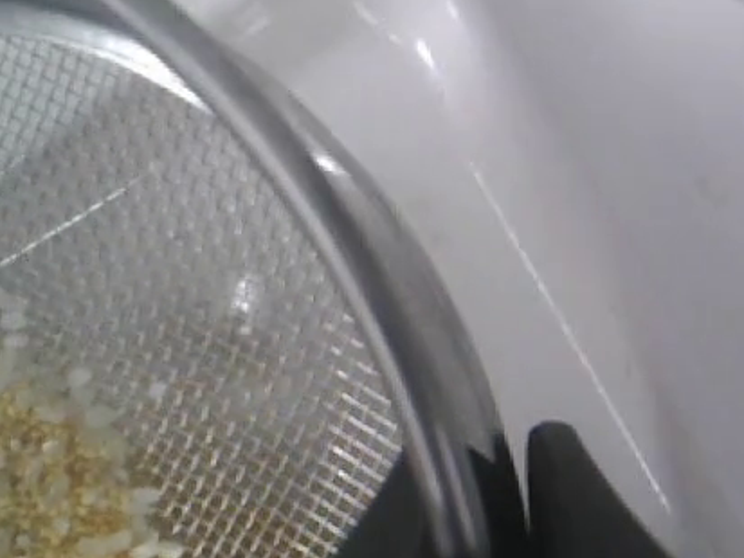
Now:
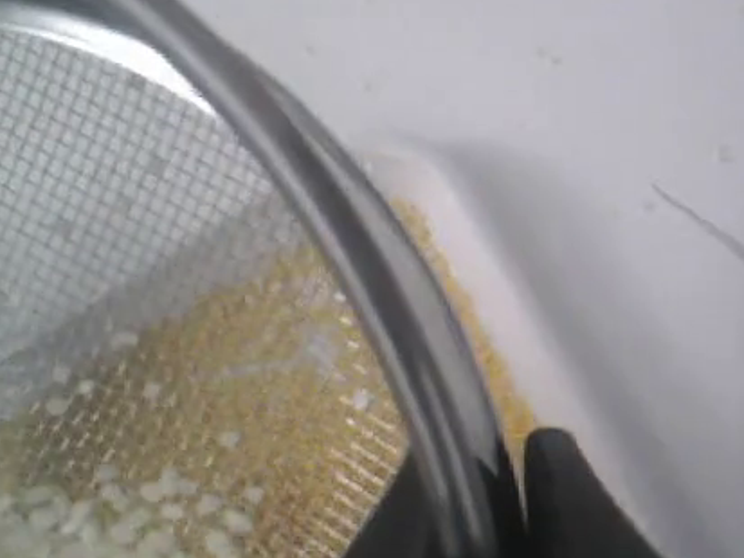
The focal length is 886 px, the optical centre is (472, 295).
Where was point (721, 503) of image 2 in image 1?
out of view
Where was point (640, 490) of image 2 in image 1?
[694, 364]
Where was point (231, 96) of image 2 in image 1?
moved
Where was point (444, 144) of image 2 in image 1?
out of view
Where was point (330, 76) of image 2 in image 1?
out of view
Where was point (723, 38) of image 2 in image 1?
out of view
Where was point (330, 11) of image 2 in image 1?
out of view
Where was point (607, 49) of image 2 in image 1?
out of view
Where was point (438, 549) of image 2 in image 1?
on the gripper
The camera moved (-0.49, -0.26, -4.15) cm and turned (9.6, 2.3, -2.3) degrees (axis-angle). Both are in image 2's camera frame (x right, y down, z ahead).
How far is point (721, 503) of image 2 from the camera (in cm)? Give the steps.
Same point in image 1: out of view, so can't triangulate
Depth by eye ≈ 20.3 cm
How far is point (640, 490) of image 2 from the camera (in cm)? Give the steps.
Same point in image 1: (694, 364)
Lens distortion: small
With the camera's turn undone = (694, 364) rotated by (-9.6, -2.3, 2.3) degrees = (656, 524)
Disparity in y = 524 - 490 = 34 px
Pixels from centre = 524 - 295 = 229 px
Depth = (focal length · move down - pixels from centre · move ahead) / disparity = (886 · (-0.26) - 229 · (-4.15)) / 34 = (-230.36 - (-950.35)) / 34 = 719.99 / 34 = 21.2 cm
